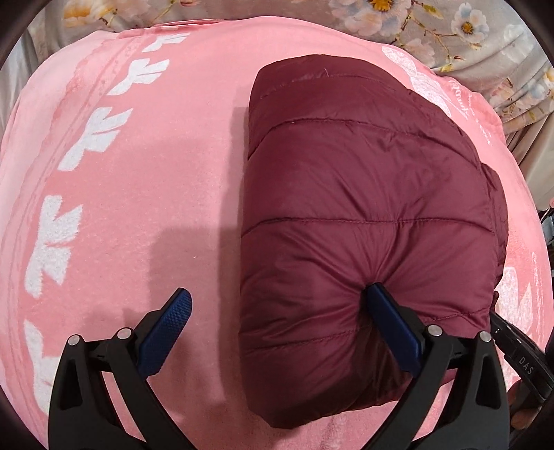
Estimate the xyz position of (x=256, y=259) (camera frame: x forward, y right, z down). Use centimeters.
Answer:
(10.3, -1.0, 1.7)

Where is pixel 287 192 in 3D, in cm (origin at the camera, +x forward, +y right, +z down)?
(10.4, 0.5, -1.6)

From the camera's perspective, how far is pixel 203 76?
24.3 centimetres

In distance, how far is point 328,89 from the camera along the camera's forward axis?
0.441ft

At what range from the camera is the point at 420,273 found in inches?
3.94

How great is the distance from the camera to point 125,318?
0.363ft

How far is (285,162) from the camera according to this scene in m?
0.110

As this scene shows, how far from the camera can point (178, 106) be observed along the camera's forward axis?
21.0cm

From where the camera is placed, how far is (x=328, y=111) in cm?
12.4

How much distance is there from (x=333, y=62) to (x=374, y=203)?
151 millimetres

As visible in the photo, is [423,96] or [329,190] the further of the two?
[423,96]

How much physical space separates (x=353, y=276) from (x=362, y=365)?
0.047 m

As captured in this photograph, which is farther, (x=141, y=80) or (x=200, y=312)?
(x=141, y=80)

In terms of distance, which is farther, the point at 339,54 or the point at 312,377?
the point at 339,54

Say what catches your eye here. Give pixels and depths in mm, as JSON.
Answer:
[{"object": "pink blanket", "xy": [139, 208], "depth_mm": 146}, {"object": "maroon quilted jacket", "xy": [364, 208], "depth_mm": 105}]

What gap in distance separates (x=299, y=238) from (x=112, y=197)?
168 millimetres

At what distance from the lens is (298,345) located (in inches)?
3.29

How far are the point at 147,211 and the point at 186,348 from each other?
10.6 cm
